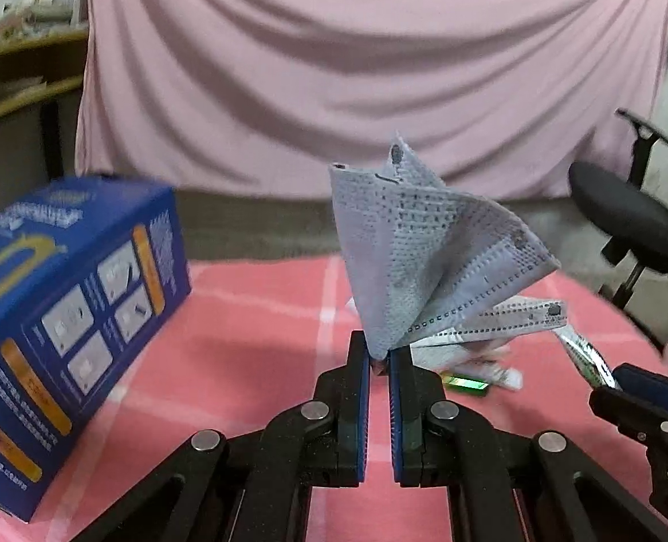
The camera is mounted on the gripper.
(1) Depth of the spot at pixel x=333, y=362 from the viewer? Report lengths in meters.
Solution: Close to 0.187 m.
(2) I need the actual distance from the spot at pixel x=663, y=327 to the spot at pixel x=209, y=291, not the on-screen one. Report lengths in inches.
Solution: approx 62.4 in
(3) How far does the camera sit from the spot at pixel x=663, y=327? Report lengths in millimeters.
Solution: Close to 934 mm.
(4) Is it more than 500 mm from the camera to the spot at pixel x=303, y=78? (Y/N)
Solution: Y.
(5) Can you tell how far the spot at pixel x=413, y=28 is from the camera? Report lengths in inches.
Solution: It's about 27.4 in away.
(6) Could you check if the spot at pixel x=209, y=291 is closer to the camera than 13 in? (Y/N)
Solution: Y.
